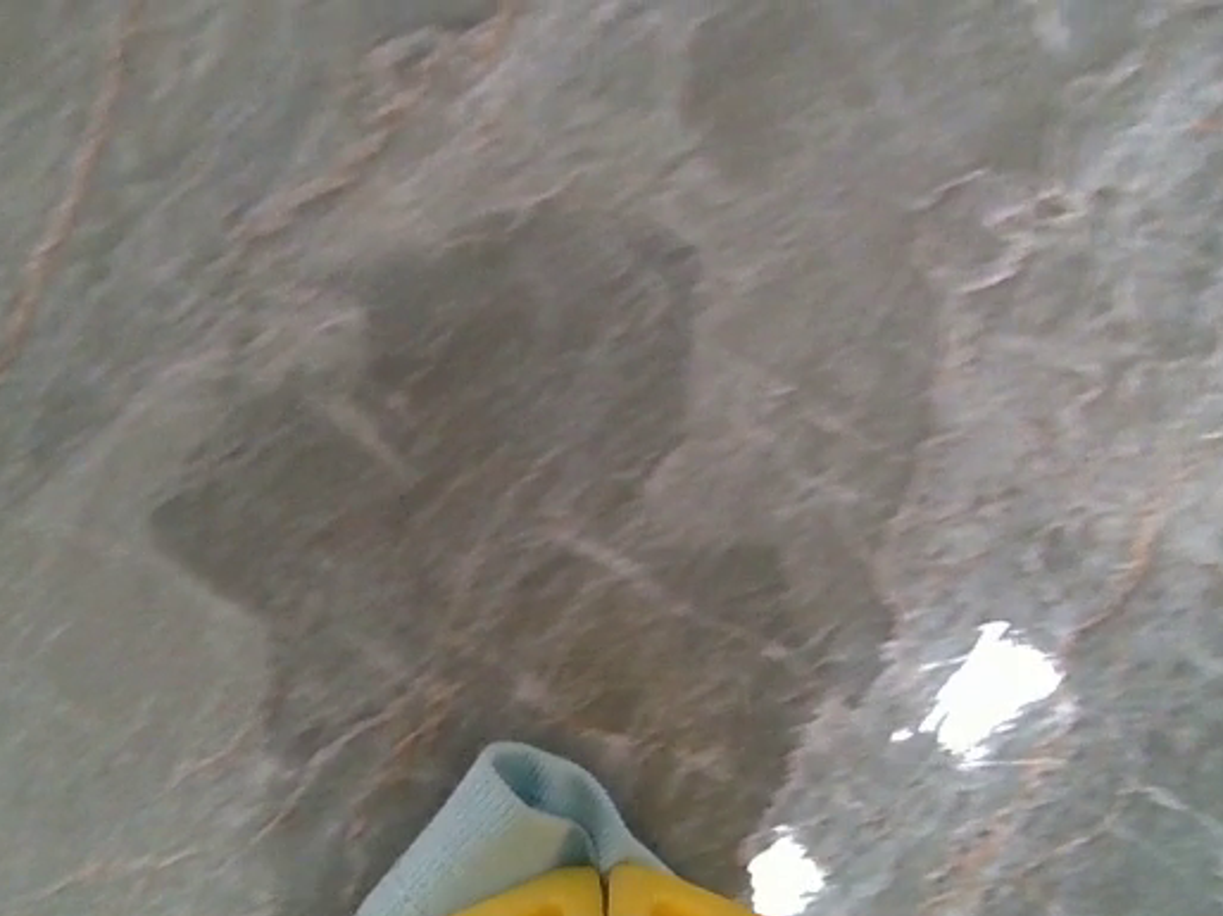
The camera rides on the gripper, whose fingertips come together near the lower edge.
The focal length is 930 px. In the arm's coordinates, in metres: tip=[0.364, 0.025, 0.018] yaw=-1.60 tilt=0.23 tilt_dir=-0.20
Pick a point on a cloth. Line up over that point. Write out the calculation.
Cloth: at (529, 814)
Going straight down, the gripper lands at: (611, 894)
Offset right in the image ≈ -0.008 m
Offset up in the image ≈ 0.011 m
Image right, in the arm's axes = (cos(yaw), sin(yaw)) = (cos(-1.60), sin(-1.60)) = (-0.029, -1.000)
Image up, in the arm's axes = (-sin(yaw), cos(yaw)) = (1.000, -0.029)
Move = offset right × image right + offset up × image up = -0.008 × (-0.029, -1.000) + 0.011 × (1.000, -0.029) = (0.011, 0.008) m
New position = tip + move = (0.364, 0.025) + (0.011, 0.008) = (0.375, 0.033) m
Distance to move = √(0.011² + 0.008²) = 0.014 m
Lined up already (within 0.02 m)? 0.014 < 0.02, so yes
